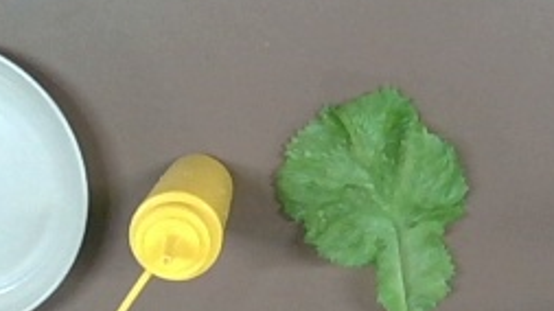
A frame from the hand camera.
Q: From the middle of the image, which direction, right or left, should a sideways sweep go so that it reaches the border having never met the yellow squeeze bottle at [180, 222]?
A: right
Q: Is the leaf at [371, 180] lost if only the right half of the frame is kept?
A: no
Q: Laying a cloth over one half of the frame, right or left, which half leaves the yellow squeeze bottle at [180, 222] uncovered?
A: right
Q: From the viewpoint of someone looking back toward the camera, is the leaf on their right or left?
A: left
